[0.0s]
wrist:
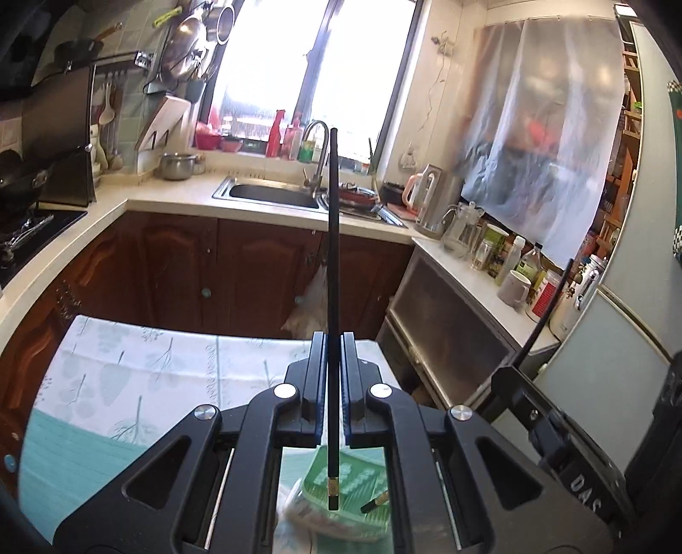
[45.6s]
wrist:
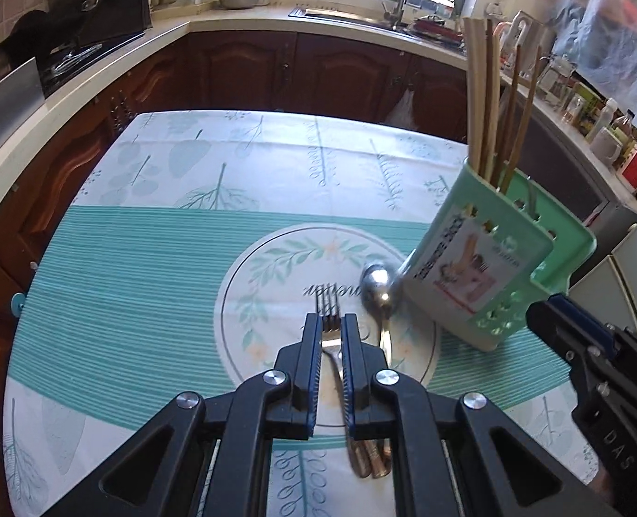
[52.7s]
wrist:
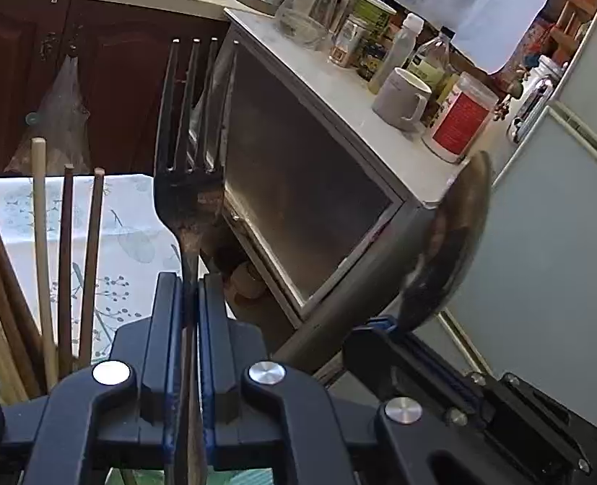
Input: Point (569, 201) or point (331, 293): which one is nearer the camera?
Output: point (569, 201)
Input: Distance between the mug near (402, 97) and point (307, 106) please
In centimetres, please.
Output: 18.8 centimetres
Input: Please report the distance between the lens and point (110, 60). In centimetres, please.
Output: 80.7 centimetres
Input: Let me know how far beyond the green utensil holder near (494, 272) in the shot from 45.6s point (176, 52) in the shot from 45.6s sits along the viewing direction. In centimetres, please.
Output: 41.5 centimetres
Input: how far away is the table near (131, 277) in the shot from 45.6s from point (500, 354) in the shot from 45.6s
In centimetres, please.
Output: 36.2 centimetres
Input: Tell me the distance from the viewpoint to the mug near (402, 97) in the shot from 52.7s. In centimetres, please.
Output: 79.7 centimetres
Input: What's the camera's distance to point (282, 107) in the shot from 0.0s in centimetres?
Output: 120.9 centimetres
